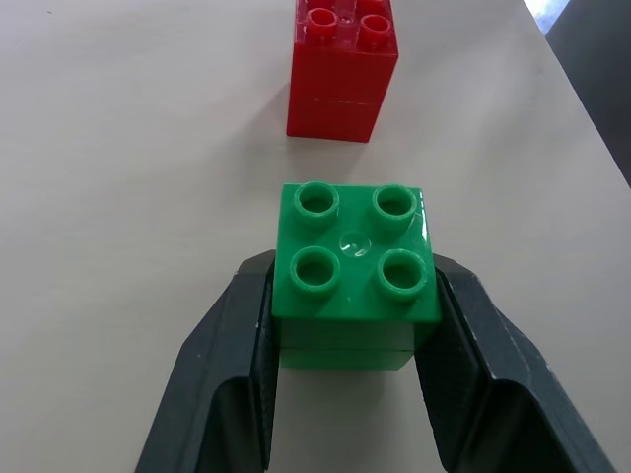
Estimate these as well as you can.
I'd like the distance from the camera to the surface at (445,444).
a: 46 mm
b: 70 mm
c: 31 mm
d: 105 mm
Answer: b
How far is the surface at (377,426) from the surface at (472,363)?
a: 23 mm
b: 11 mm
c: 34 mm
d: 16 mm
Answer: c
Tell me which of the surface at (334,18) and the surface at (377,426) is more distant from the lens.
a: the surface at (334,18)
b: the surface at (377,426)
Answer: a
